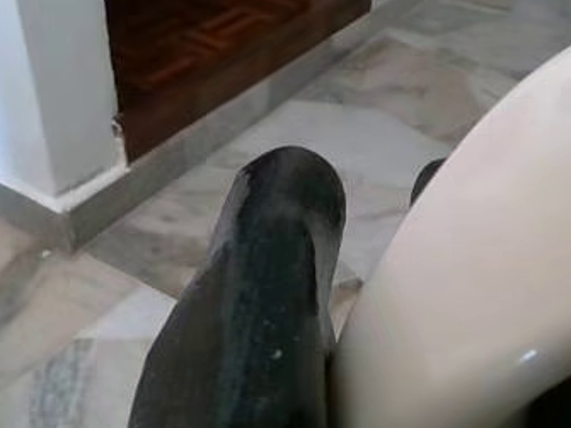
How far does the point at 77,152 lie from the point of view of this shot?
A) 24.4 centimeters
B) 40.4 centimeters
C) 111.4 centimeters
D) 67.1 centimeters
C)
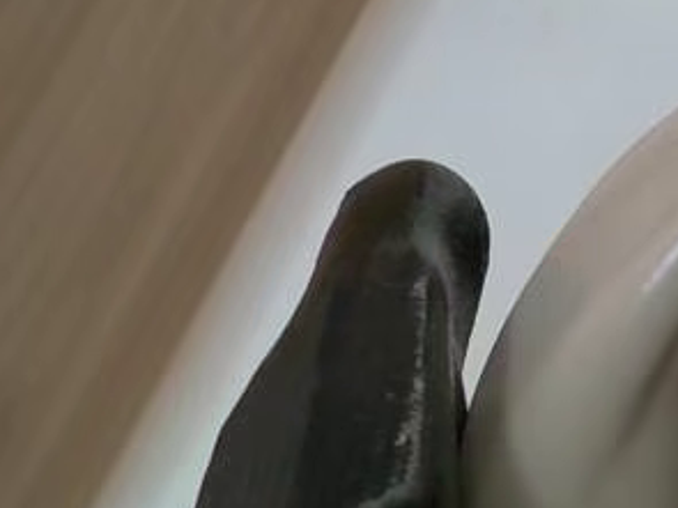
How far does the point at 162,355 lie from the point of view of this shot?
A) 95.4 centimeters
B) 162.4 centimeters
A)
